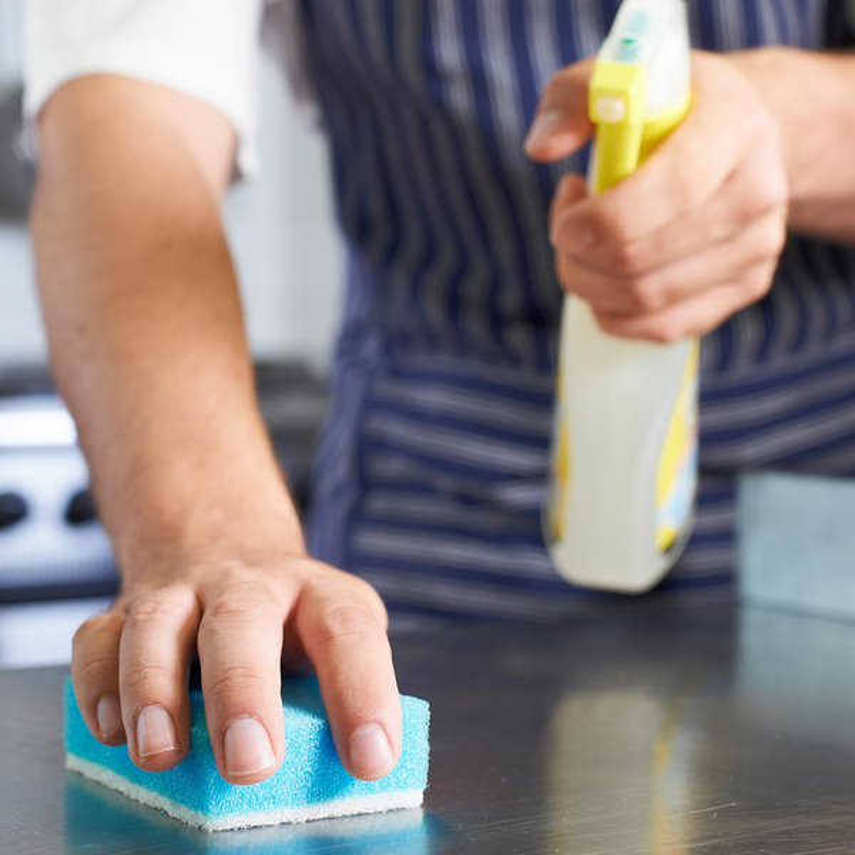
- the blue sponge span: 110 mm
